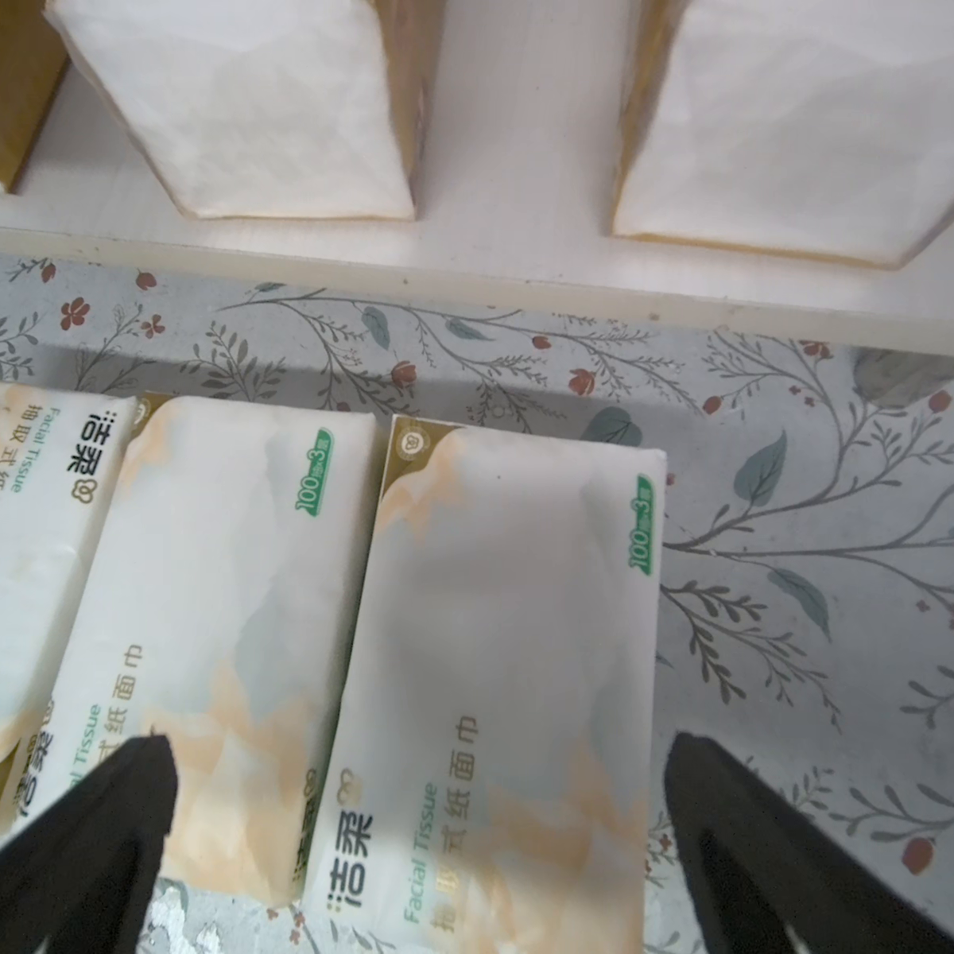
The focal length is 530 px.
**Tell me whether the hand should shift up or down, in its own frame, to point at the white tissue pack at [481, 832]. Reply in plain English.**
For pointing at the white tissue pack at [481, 832], the required vertical shift in gripper coordinates is down.

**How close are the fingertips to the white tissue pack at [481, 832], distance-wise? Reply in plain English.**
The Euclidean distance from the gripper fingertips to the white tissue pack at [481, 832] is 5.6 centimeters.

